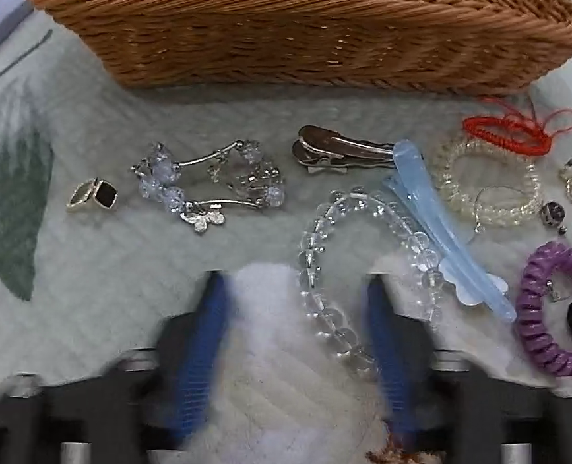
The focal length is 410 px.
What's nearer the camera in this picture, the spot at <306, 99> or the spot at <154, 179>? Tell me briefly.
The spot at <154, 179> sits closer.

What depth would a depth sensor at the camera report for the spot at <378, 135>? A rough figure will do. Tell me briefly.
The spot at <378, 135> sits about 18 centimeters away.

Which is further off, the spot at <282, 133> or the spot at <369, 301>? Tell me briefly.
The spot at <282, 133>, it's more distant.

The spot at <370, 300> vs the spot at <544, 133>: is the first one nearer the camera?
Yes.

